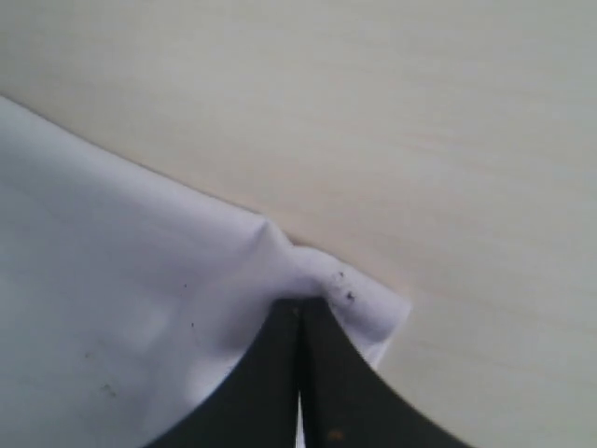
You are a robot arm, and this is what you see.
Of the surface at (592, 198) and the surface at (201, 292), the more distant from the viewpoint is the surface at (201, 292).
As the crow flies, the surface at (201, 292) to the shirt at pixel (141, 308) is 0.8 inches.
For the surface at (362, 120) versus the shirt at pixel (141, 308), closer to the camera is the surface at (362, 120).
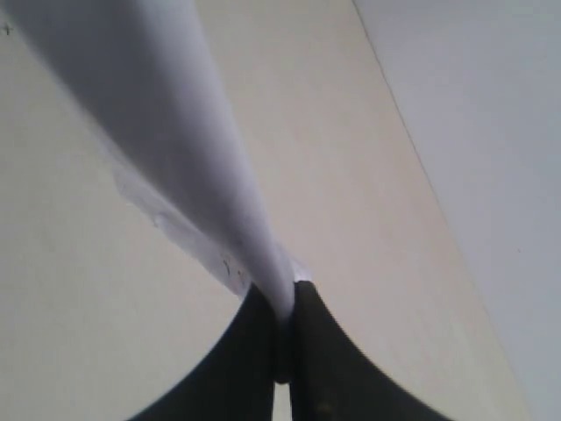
Of the surface at (78, 143) and the surface at (473, 170), the more distant from the viewpoint is the surface at (473, 170).
As the crow flies, the surface at (438, 347) to the surface at (97, 213) is 16.3 inches.
For the surface at (97, 213) versus the surface at (496, 185), closer to the camera is the surface at (97, 213).
